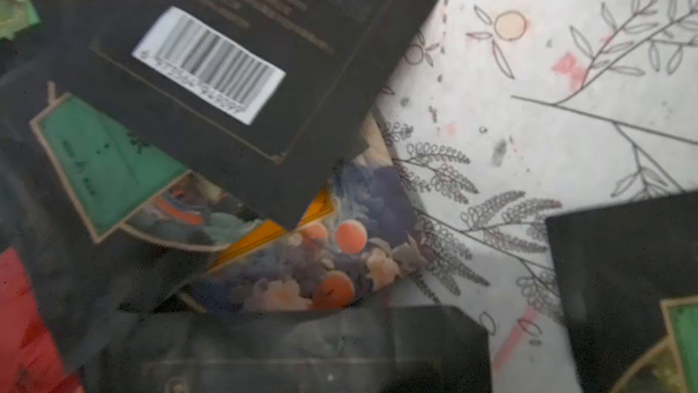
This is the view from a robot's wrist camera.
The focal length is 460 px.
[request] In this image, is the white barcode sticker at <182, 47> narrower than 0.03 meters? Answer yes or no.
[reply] yes
